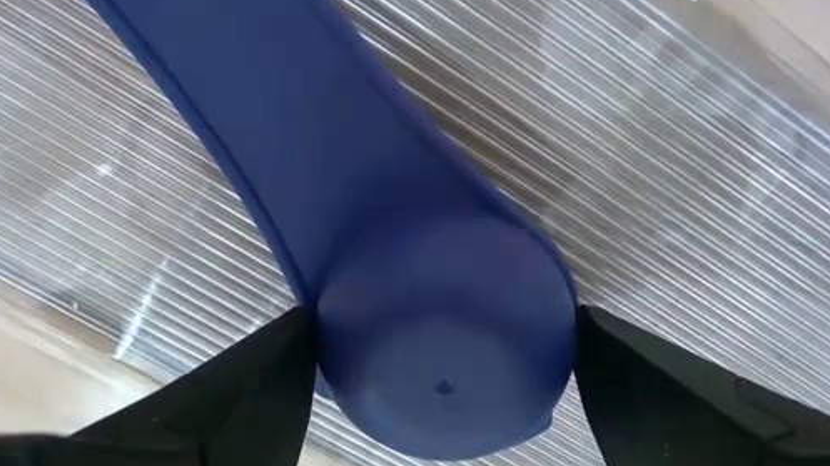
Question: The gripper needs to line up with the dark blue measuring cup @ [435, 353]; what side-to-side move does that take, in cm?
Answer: Left by 0.4 cm

